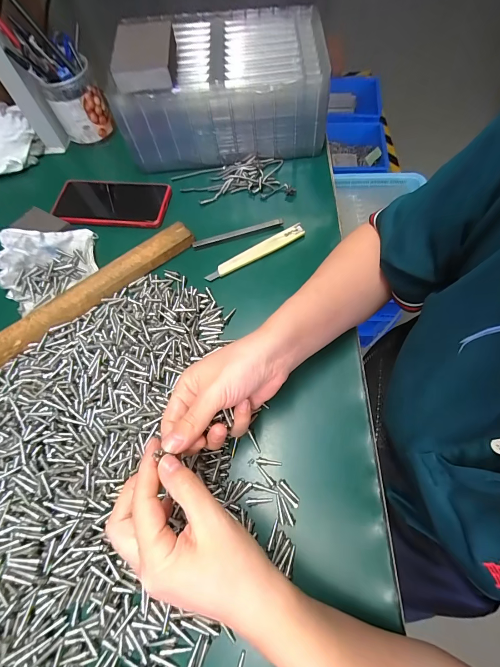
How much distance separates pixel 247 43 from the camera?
1.411 ft

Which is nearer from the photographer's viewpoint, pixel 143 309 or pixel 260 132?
pixel 143 309

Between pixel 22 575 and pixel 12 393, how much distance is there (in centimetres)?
17.6

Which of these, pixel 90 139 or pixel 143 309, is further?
pixel 90 139

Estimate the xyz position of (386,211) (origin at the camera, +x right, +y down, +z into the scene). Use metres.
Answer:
(0.137, -0.120, 0.315)

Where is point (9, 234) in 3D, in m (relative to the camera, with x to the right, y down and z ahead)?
(-0.296, -0.120, 0.404)

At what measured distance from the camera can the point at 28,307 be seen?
0.403 metres

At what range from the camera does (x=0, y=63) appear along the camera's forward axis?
16.91 inches

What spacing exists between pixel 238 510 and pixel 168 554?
109 mm

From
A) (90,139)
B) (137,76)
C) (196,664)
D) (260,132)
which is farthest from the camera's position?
(90,139)

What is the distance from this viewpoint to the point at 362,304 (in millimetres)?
308

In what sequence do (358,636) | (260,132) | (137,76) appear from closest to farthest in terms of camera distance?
(358,636), (137,76), (260,132)

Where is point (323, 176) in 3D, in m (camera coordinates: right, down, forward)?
(0.111, -0.232, 0.475)

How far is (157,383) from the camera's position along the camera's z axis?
33.6cm

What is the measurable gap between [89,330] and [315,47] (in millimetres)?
459

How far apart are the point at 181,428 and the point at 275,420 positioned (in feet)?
0.377

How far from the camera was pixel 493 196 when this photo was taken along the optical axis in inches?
7.15

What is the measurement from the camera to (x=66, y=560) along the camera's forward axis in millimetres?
263

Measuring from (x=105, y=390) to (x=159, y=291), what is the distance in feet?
0.432

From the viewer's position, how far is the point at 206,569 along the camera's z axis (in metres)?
0.175

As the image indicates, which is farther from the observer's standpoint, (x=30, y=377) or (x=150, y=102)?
(x=150, y=102)

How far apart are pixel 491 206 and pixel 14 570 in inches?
17.23

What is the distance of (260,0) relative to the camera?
2042 mm
